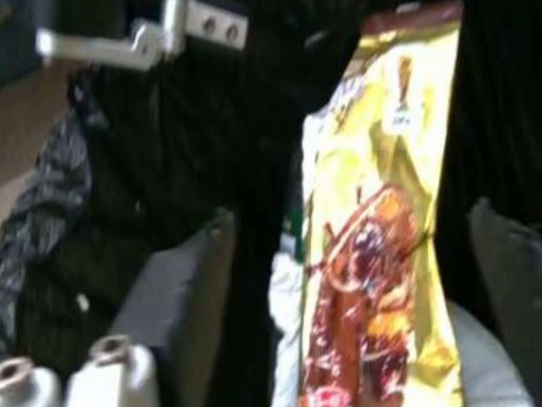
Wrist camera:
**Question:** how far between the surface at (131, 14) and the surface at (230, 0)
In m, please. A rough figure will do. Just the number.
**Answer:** 0.06

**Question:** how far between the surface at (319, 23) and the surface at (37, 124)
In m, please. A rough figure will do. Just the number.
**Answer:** 0.84

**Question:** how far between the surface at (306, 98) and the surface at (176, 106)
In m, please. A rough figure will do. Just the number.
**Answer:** 0.07

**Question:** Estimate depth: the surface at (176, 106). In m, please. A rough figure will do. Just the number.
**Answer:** 0.25

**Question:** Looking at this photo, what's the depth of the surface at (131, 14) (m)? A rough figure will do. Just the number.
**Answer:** 0.20

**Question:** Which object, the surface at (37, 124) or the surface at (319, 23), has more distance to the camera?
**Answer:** surface at (37, 124)

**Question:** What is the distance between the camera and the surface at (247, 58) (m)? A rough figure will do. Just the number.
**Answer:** 0.25

